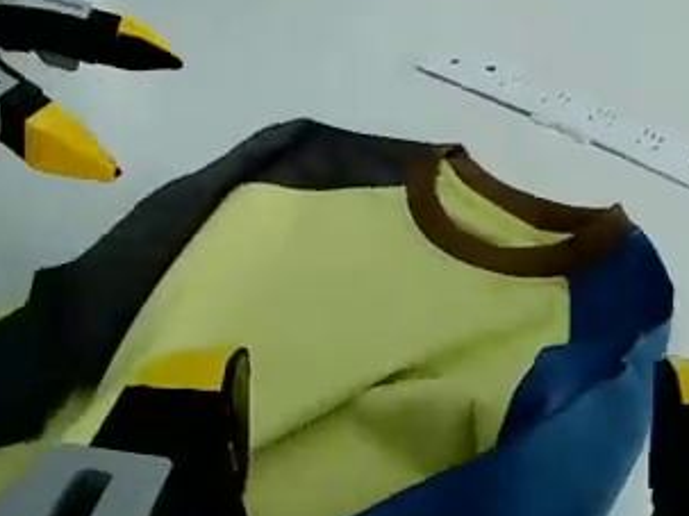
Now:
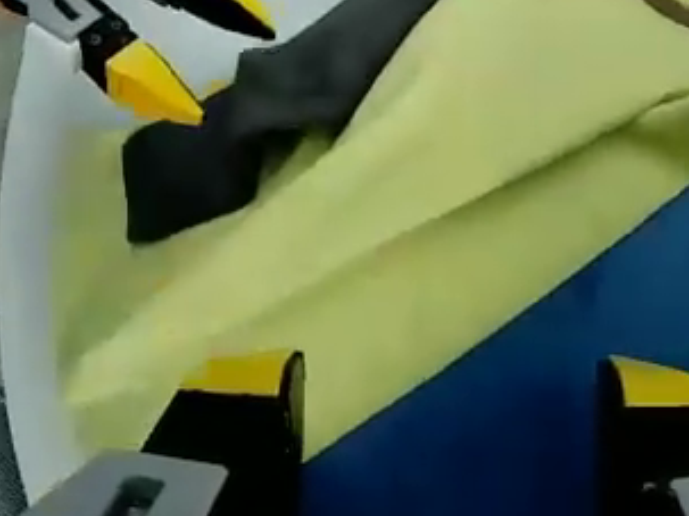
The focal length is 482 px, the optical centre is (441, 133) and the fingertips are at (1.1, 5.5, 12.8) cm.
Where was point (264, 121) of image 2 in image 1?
[44, 361]
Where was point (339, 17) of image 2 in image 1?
[119, 236]
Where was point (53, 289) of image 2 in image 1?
out of view
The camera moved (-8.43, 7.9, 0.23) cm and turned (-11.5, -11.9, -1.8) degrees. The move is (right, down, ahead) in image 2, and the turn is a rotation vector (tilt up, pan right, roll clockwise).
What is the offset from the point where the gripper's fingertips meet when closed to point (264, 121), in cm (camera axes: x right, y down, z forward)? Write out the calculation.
In image 1: (44, 361)
Lens distortion: too large to triangulate
Estimated depth ≈ 21.3 cm
Right of the camera ≈ -8.2 cm
Down from the camera ≈ -0.6 cm
From the fingertips = (right, down, depth) - fingertips = (-8.2, -0.6, 21.3) - (1.1, 5.5, 12.8) = (-9.3, -6.1, 8.5) cm
Between the fingers? no
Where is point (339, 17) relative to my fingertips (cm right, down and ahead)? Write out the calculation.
In image 1: (119, 236)
Lens distortion: too large to triangulate
Estimated depth ≈ 28.7 cm
Right of the camera ≈ -6.3 cm
Down from the camera ≈ -7.2 cm
From the fingertips = (right, down, depth) - fingertips = (-6.3, -7.2, 28.7) - (1.1, 5.5, 12.8) = (-7.4, -12.7, 15.9) cm
Between the fingers? no
